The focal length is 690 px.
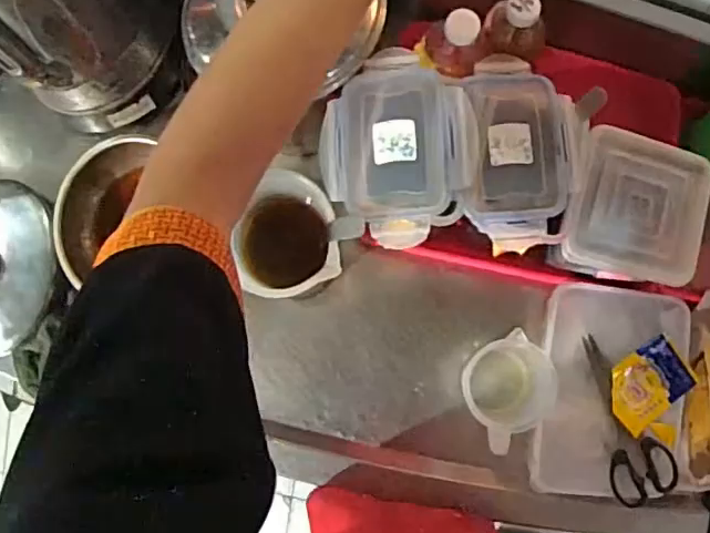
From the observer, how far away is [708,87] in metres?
0.711

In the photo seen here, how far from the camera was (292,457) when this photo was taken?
764 mm

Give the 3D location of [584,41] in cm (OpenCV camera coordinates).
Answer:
(26.1, -26.3, 73.4)

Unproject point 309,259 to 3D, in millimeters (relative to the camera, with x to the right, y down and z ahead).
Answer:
(-45, -6, 665)

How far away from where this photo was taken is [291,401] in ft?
2.567

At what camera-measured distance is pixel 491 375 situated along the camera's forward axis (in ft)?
2.458

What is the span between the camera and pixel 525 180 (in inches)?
24.39

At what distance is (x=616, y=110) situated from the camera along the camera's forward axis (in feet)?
2.409

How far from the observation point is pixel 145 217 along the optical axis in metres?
0.334

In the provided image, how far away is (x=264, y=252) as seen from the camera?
68.5 cm

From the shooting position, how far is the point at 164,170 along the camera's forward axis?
1.199ft

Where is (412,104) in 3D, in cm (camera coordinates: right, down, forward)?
(5.2, -15.0, 62.3)
